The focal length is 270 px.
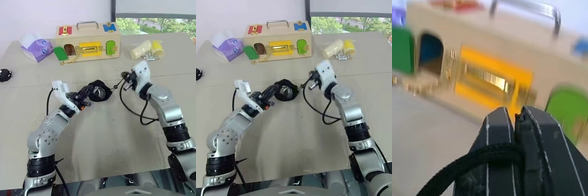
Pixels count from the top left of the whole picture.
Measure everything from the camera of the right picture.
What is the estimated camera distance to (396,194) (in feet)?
0.859

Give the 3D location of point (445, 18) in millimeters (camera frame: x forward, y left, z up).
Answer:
(340, 57, 101)

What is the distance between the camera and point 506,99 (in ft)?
1.092

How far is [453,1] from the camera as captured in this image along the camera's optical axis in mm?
391

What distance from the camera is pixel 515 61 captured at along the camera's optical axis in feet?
1.014

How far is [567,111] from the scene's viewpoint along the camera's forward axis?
0.971ft

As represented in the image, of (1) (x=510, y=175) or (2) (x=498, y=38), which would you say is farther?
(2) (x=498, y=38)

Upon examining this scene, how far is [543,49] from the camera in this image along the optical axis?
291 millimetres

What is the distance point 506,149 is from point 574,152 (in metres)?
0.017

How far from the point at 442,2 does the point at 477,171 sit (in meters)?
0.356

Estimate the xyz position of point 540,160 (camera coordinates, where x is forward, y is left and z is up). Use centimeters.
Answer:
(6.7, -1.2, -1.5)

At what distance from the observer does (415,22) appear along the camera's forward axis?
0.363 m

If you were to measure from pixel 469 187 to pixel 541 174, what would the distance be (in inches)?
0.68

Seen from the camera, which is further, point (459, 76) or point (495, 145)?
point (459, 76)

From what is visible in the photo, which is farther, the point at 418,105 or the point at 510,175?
the point at 418,105

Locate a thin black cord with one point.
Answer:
[446, 175]

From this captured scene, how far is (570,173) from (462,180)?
0.025m

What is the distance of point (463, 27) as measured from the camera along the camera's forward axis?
1.082 feet
